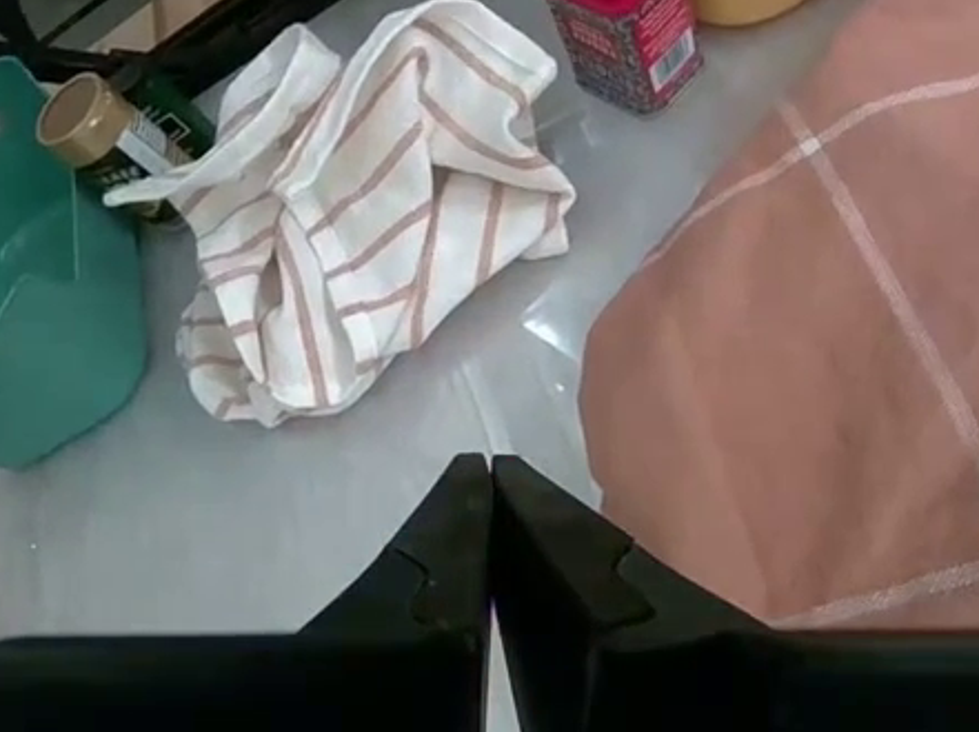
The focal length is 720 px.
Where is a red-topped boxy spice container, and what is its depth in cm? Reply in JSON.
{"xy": [622, 12], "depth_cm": 33.6}
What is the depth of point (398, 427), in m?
0.392
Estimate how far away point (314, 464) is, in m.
0.408
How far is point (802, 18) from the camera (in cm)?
37.6
